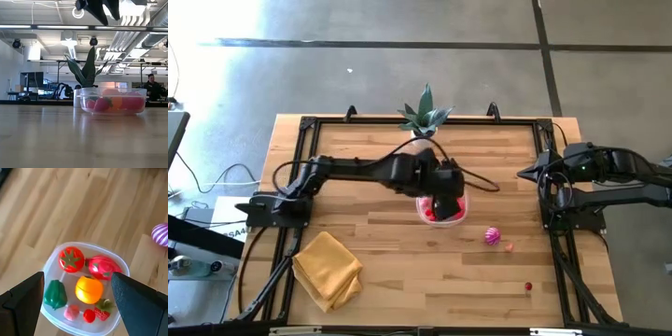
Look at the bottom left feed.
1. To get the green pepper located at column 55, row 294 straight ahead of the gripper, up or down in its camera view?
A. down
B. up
A
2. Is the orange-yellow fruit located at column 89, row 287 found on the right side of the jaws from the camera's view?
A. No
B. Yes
B
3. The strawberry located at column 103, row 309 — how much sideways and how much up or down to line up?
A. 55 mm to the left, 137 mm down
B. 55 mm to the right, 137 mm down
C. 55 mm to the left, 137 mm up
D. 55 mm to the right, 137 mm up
B
